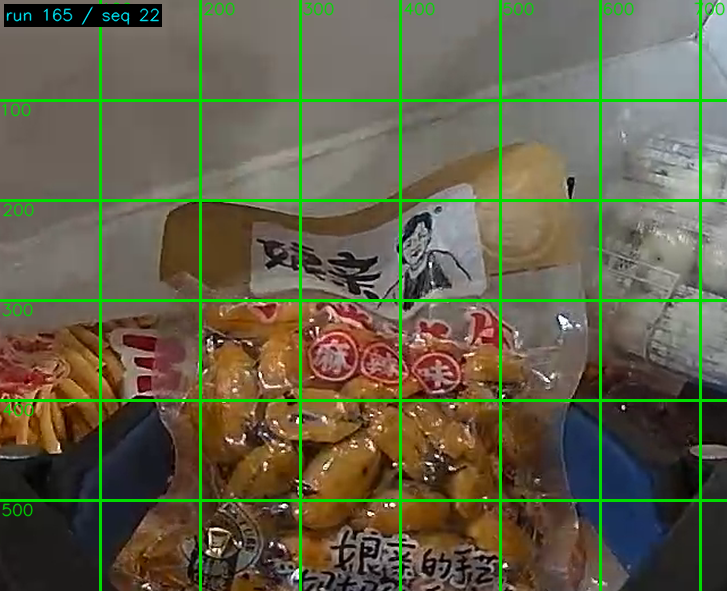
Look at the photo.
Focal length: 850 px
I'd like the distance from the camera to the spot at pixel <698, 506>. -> Along the camera's viewing axis, the spot at pixel <698, 506> is 8.6 centimetres out.
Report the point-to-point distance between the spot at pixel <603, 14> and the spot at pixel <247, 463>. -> The Euclidean distance from the spot at pixel <603, 14> to the spot at pixel <247, 463> measures 16.5 centimetres.
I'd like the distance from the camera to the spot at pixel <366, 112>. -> The spot at pixel <366, 112> is at a depth of 23.0 centimetres.
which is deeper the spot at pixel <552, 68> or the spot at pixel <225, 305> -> Of the pair the spot at pixel <552, 68> and the spot at pixel <225, 305>, the one farther out is the spot at pixel <552, 68>.
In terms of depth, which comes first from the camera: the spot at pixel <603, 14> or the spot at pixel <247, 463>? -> When the spot at pixel <603, 14> and the spot at pixel <247, 463> are compared by distance to the camera, the closer is the spot at pixel <247, 463>.
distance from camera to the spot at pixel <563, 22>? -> Seen from the camera, the spot at pixel <563, 22> lies at a depth of 22.2 centimetres.
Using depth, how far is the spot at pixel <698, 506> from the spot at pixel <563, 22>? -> A straight line from the spot at pixel <698, 506> to the spot at pixel <563, 22> would be 16.9 centimetres long.
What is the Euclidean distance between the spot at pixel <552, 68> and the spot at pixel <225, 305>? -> From the spot at pixel <552, 68> to the spot at pixel <225, 305> it is 13.8 centimetres.
